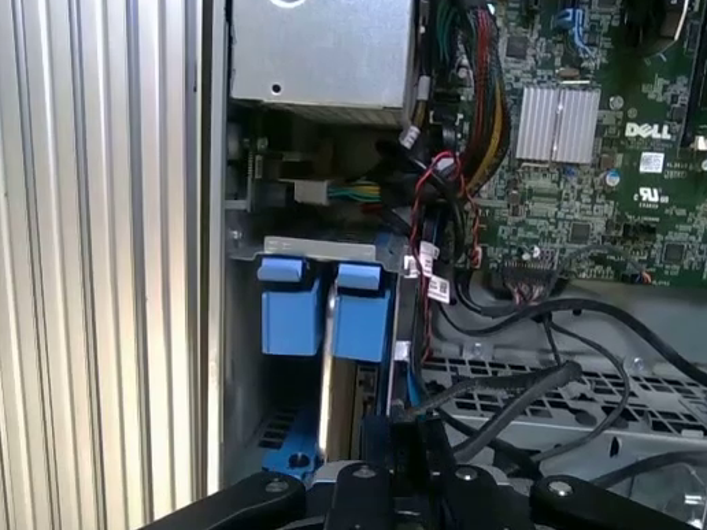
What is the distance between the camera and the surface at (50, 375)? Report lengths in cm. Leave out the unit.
40.8
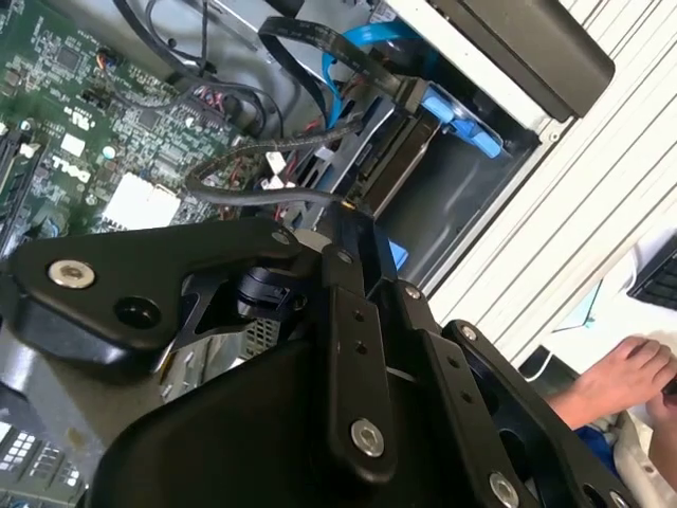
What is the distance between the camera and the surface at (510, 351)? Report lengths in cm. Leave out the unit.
48.9
